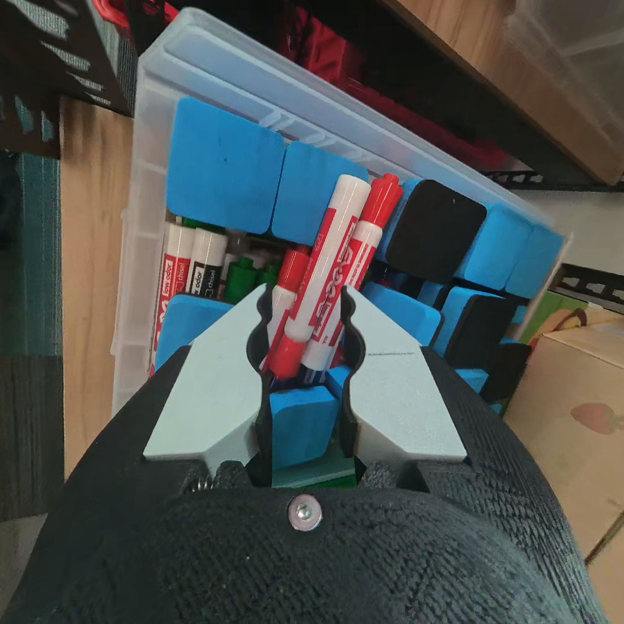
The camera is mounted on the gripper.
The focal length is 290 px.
Please compare point (408,237) and point (524,413) and say which is nearer to the camera. Answer in a sentence. It looks like point (408,237) is nearer.
Please compare point (370,11) and point (209,603) and say which is nearer to the camera. Answer in a sentence. It looks like point (209,603) is nearer.
Please compare point (72,303) and point (605,118) and say which is nearer to the camera. Answer in a sentence. It looks like point (72,303) is nearer.
Guess how far point (258,151) is from the lens. Tell me briefly. About 5.6 in.
Give me the direct distance from point (408,237) to point (209,603). Tell me briefly. Straight line: 6.8 in.
Estimate the true distance between point (605,118) and point (524,413). Tell me briefly. Approximately 13.7 in.
